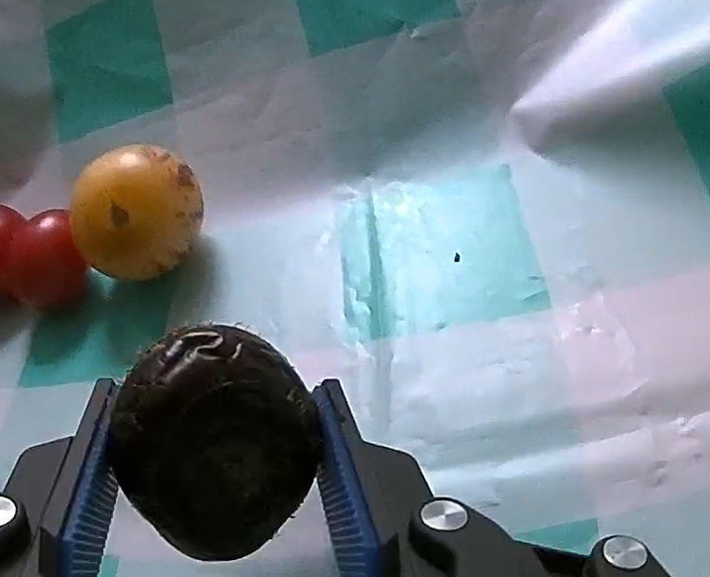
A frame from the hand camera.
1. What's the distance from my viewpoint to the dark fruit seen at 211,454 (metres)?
approximately 0.100 m
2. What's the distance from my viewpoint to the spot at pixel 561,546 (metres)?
approximately 0.115 m
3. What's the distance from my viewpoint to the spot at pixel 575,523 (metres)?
approximately 0.117 m
